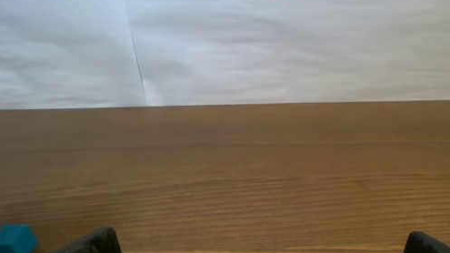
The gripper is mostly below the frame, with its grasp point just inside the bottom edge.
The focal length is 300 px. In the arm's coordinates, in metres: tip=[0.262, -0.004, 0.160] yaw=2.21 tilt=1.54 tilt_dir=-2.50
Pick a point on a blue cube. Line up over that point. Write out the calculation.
Blue cube: at (11, 242)
Where the gripper would land: below the picture
Error right in the picture ~ -0.251 m
Error up in the picture ~ 0.134 m
Picture right, in the arm's axes = (cos(yaw), sin(yaw)) = (cos(2.21), sin(2.21)) = (-0.597, 0.803)
Picture up, in the arm's axes = (-sin(yaw), cos(yaw)) = (-0.803, -0.597)
Move = error right * picture right + error up * picture up = -0.251 * (-0.597, 0.803) + 0.134 * (-0.803, -0.597) = (0.042, -0.282) m
Goal = tip + move = (0.262, -0.004) + (0.042, -0.282) = (0.304, -0.286) m
Length of the move = sqrt(0.042**2 + (-0.282)**2) = 0.285 m
Lined up before moving (within 0.02 m)? 0.285 >= 0.02, so no
